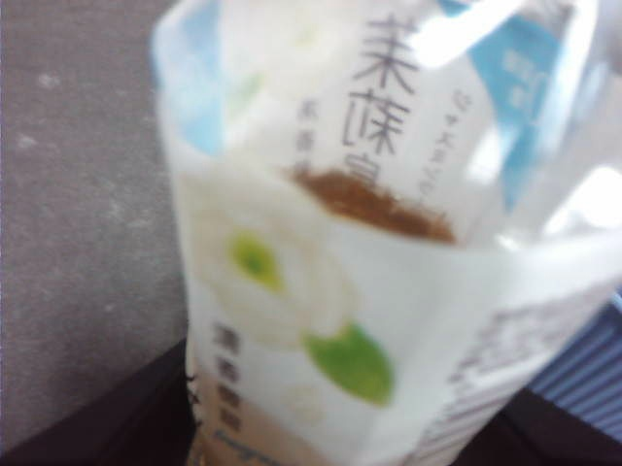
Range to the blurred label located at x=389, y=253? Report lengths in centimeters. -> I'd estimate 22.8 cm.
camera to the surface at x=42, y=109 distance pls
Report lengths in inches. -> Its depth is about 11.8 in.
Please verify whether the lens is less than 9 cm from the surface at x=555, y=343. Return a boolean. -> false
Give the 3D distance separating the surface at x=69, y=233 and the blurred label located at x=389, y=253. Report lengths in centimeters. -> 17.0 cm
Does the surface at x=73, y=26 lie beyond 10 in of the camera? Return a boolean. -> true
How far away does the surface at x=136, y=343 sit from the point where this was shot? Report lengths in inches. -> The camera is 8.0 in from the surface at x=136, y=343.
